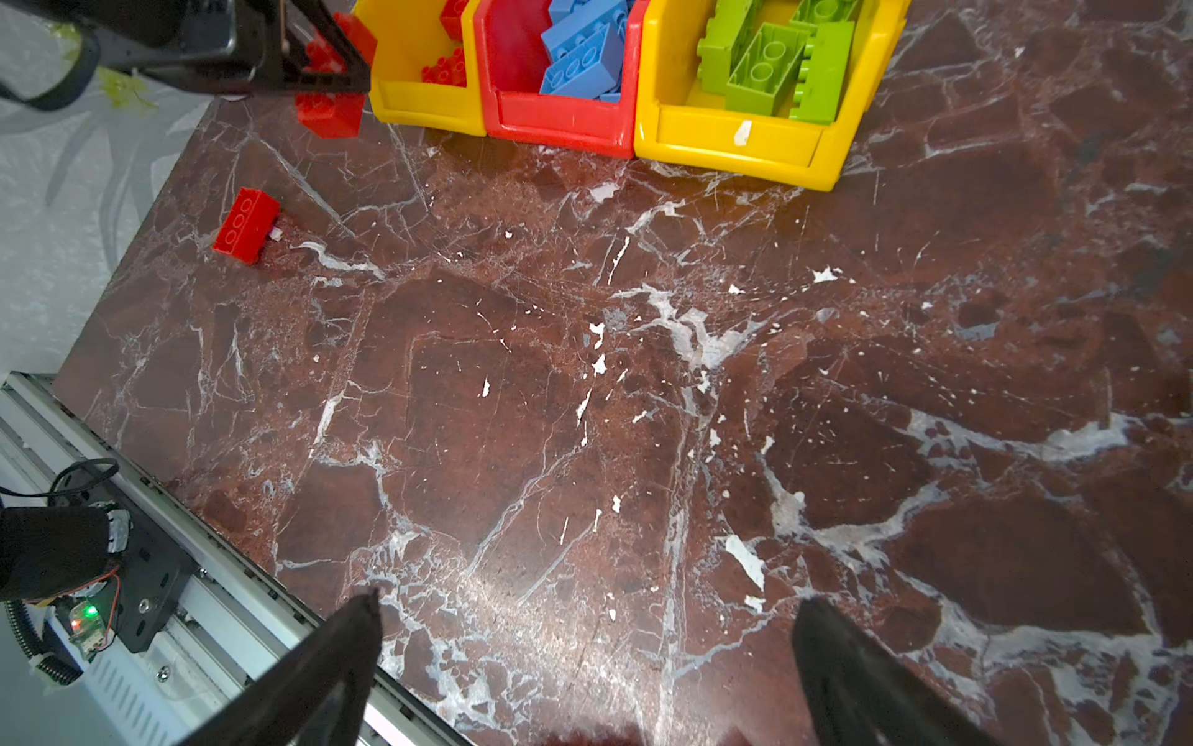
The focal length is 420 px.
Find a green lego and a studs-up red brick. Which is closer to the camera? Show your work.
Green lego: pixel (826, 53), depth ≈ 24.5 cm
Studs-up red brick: pixel (255, 208), depth ≈ 39.3 cm
Comparison: 24.5 < 39.3
Closer: green lego
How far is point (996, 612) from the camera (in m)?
0.189
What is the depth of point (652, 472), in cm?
24.9
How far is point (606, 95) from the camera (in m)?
0.294
